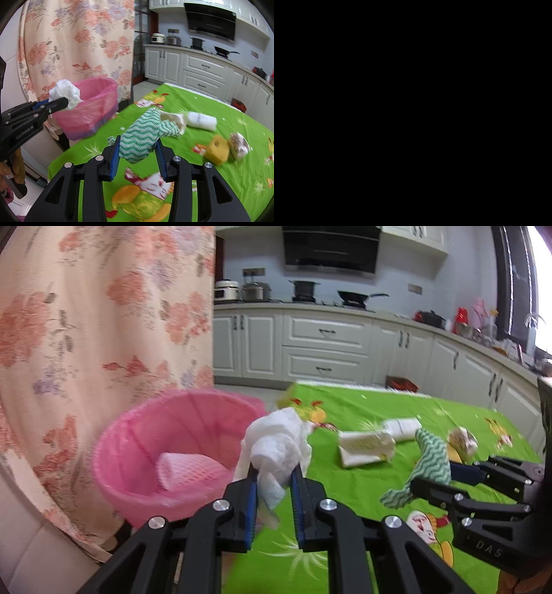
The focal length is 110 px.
Looking at this photo, what's the depth of point (146, 91)? Use m. 1.80 m
Looking at this photo, what's the depth of point (205, 165)? Use m. 0.06 m
I'd like to know which is nearer the camera: point (180, 40) or point (140, 61). Point (180, 40)
Can you tell me which is farther away, point (114, 110) or point (178, 48)? Point (178, 48)
Depth of point (134, 113) from the viewer? Use m. 0.32 m
